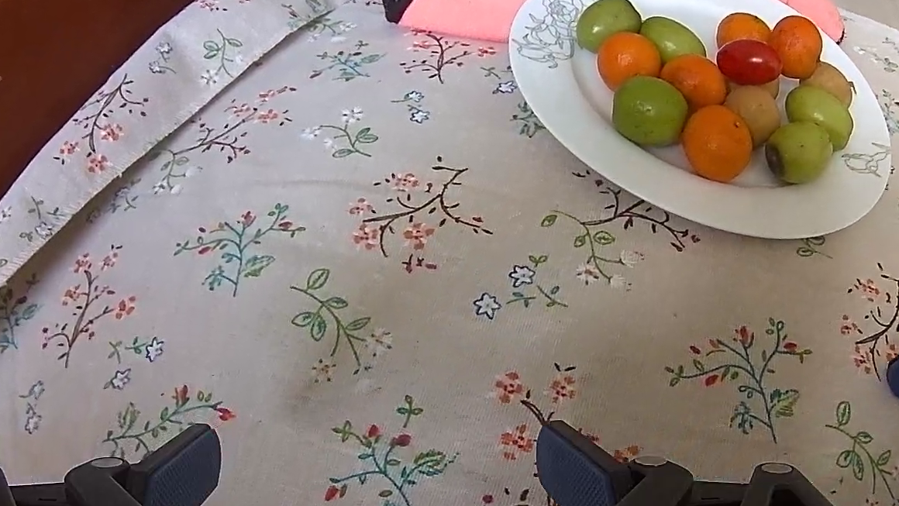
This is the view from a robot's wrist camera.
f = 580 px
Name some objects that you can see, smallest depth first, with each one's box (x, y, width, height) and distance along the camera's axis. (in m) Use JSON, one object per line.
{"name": "green fruit", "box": [765, 121, 67, 63], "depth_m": 0.187}
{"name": "orange citrus fruit", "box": [681, 105, 72, 78], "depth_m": 0.196}
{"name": "orange citrus fruit", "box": [767, 15, 56, 64], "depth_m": 0.196}
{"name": "red tomato", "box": [716, 39, 66, 46], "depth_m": 0.200}
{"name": "brown round fruit", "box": [724, 86, 57, 60], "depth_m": 0.200}
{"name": "green fruit", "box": [785, 84, 68, 67], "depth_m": 0.201}
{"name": "brown round fruit", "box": [800, 62, 55, 45], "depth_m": 0.203}
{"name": "green fruit", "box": [612, 76, 76, 71], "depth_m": 0.208}
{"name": "orange citrus fruit", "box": [660, 54, 68, 57], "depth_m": 0.208}
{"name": "orange citrus fruit", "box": [597, 32, 65, 59], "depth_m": 0.224}
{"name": "orange citrus fruit", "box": [716, 12, 56, 35], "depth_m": 0.226}
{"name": "green fruit", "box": [640, 16, 67, 48], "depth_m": 0.226}

